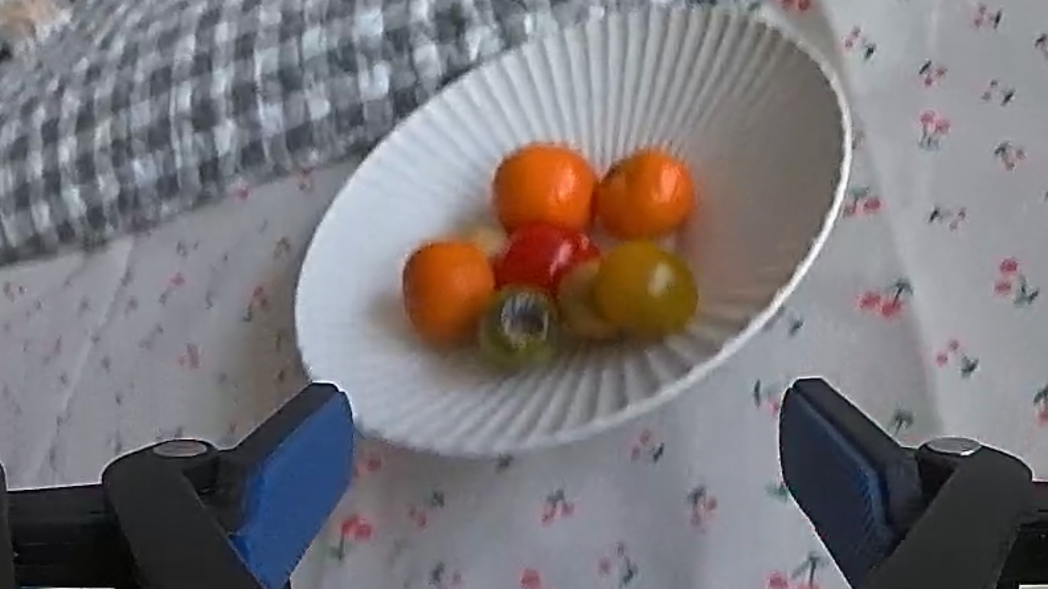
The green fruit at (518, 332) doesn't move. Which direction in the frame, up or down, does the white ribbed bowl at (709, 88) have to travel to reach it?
down
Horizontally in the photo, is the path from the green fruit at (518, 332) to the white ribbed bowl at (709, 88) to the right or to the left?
right
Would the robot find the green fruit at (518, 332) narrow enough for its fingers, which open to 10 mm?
no
